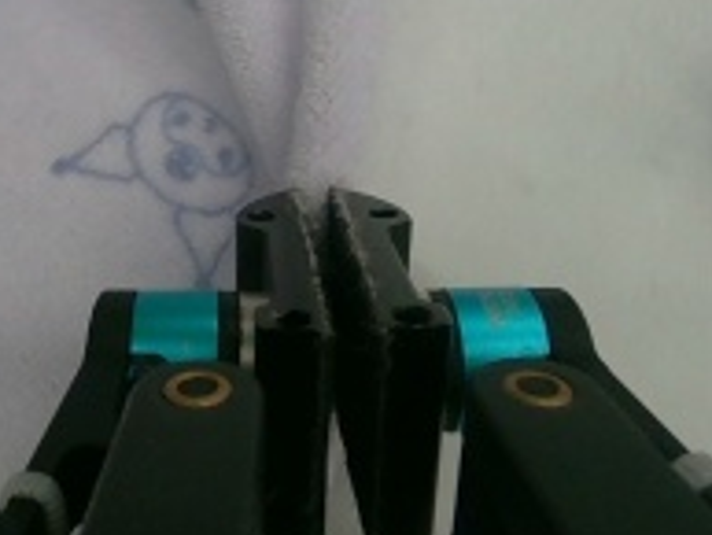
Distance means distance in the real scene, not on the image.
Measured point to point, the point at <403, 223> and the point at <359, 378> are 2.0 centimetres apart.
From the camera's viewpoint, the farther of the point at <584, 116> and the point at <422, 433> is the point at <584, 116>.
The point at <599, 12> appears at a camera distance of 14.2 centimetres.
